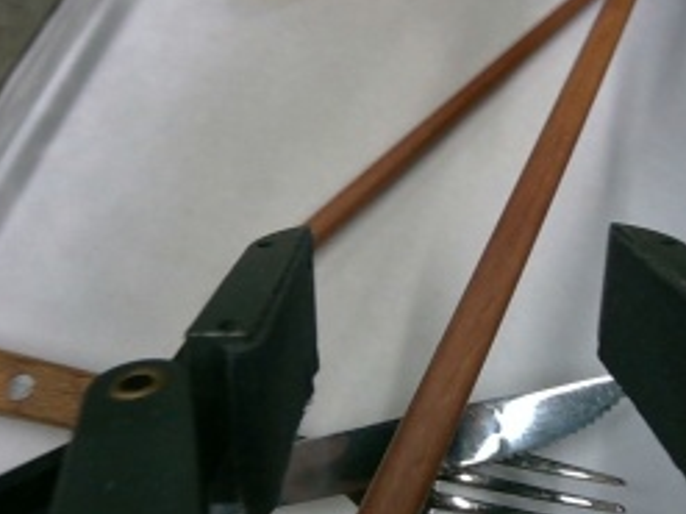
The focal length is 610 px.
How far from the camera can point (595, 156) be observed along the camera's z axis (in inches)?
6.98

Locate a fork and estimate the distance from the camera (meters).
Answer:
(531, 509), 0.142 meters

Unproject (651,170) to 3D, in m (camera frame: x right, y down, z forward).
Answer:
(0.094, -0.026, 0.174)

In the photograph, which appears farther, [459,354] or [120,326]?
[120,326]

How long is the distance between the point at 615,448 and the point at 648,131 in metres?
0.098

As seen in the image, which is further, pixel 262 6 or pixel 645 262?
pixel 262 6

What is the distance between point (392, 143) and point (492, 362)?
7.3 cm

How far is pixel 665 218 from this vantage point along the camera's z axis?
0.168 metres

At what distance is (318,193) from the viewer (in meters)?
0.181

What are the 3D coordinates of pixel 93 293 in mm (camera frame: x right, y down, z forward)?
(-68, 10, 174)

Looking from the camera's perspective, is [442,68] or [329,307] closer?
[329,307]

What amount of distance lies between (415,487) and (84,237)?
0.445 feet

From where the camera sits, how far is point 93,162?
19.1cm

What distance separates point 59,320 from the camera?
0.565 feet

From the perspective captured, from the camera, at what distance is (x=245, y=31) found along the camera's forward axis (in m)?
0.206

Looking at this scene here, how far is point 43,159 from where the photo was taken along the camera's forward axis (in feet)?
0.630

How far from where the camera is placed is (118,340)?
0.168 meters

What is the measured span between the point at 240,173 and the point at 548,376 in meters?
0.106

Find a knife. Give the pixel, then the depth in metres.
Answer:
(517, 412), 0.144 metres
